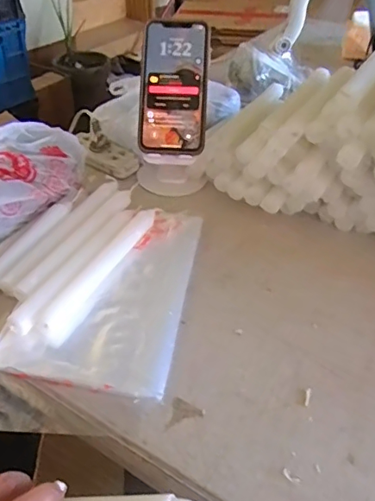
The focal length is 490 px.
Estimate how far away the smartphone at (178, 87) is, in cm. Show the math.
Edge pixels: (179, 20), (172, 156)
Real size parallel to the image plane ≈ 16.1 cm
Size in the image = √((179 − 172)² + (156 − 20)²) = 136 px
Depth = focal length × real size / size in the image = 490 × 16.1 / 136 = 58.0 cm
